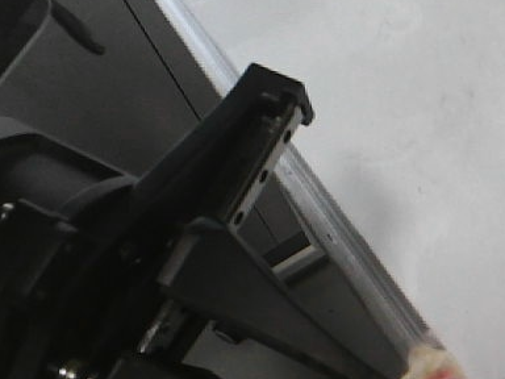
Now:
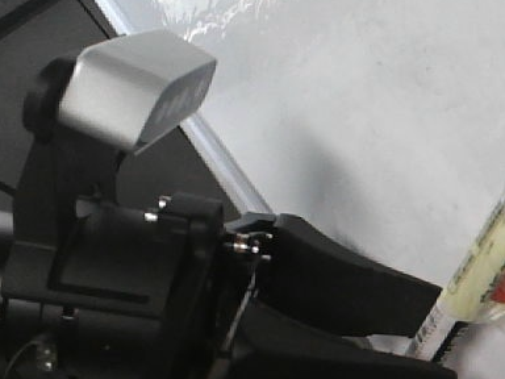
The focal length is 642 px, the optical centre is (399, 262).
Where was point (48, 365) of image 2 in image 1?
moved
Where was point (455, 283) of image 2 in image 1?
moved
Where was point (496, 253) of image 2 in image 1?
moved
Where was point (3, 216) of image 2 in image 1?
moved
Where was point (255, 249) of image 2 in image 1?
moved
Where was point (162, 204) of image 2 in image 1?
moved
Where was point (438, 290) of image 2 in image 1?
moved
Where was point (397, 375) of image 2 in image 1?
moved
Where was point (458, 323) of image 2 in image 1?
moved
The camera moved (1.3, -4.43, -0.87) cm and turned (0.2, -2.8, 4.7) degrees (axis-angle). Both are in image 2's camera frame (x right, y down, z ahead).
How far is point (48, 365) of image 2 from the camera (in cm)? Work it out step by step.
Match in image 1: it moved, so can't triangulate
Depth ≈ 19.0 cm
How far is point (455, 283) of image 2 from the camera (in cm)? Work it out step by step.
Match in image 1: it moved, so can't triangulate
Depth ≈ 22.9 cm
